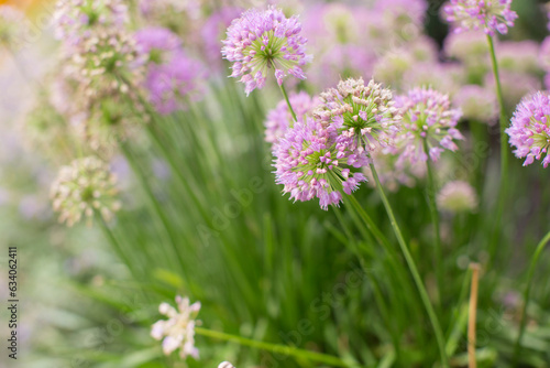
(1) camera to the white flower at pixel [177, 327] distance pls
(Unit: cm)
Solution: 40.4 cm.
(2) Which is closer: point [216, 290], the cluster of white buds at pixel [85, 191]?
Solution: The cluster of white buds at pixel [85, 191].
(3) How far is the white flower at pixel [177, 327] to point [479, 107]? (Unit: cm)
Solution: 27.3 cm.
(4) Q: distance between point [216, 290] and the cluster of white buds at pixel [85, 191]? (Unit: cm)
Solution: 16.7 cm.
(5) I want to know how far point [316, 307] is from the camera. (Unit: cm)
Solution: 55.3 cm.
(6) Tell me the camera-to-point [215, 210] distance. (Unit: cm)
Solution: 56.0 cm.
